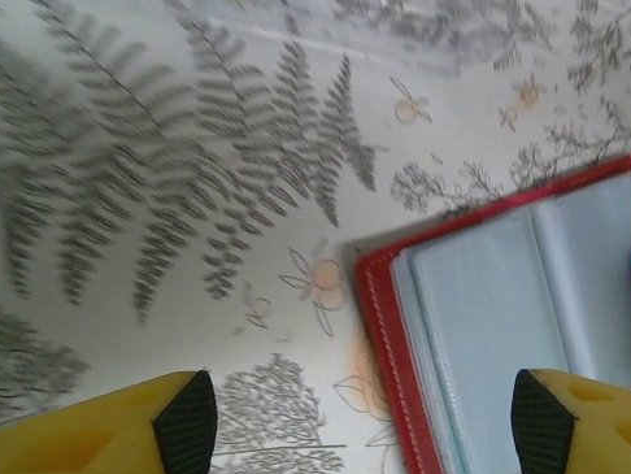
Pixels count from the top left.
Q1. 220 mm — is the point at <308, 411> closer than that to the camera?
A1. yes

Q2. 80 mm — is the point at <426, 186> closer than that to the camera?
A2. no

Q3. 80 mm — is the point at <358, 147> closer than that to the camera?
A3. no

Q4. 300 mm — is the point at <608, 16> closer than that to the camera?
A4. yes

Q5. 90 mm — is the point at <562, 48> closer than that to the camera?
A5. no

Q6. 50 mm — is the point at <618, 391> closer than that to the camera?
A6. no

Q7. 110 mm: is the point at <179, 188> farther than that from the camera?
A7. yes

